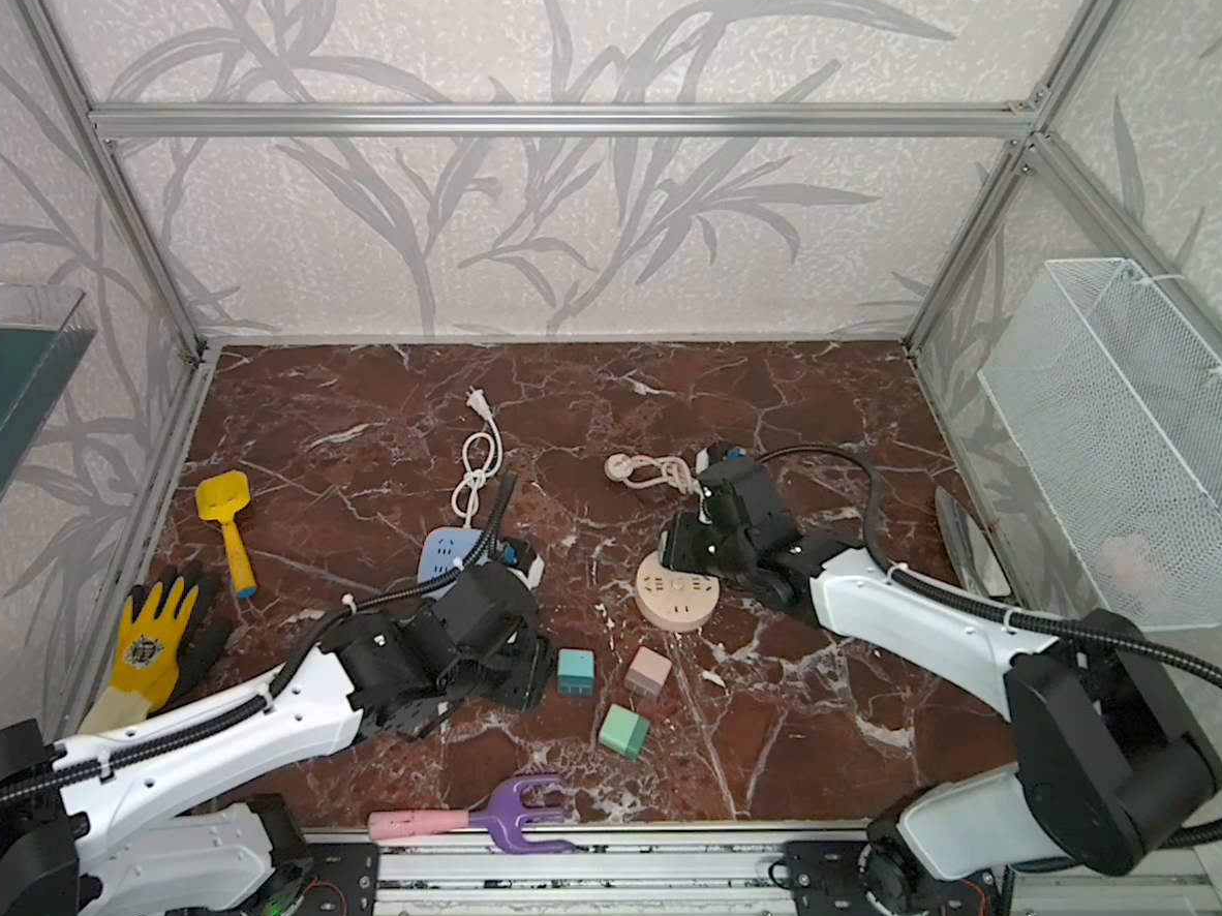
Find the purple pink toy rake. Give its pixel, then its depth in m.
(508, 814), 0.786 m
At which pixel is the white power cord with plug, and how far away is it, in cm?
(482, 453), 109.7 cm
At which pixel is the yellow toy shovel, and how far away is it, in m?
(218, 498), 1.026 m
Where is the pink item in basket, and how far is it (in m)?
(1126, 559), 0.761 m
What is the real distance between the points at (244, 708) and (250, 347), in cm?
84.9
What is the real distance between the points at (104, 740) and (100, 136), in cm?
80.1
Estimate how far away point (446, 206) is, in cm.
109.3
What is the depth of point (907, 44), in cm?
92.3
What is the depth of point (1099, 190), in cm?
88.8
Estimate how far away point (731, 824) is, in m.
0.797
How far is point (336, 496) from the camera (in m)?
1.052
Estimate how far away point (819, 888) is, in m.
0.745
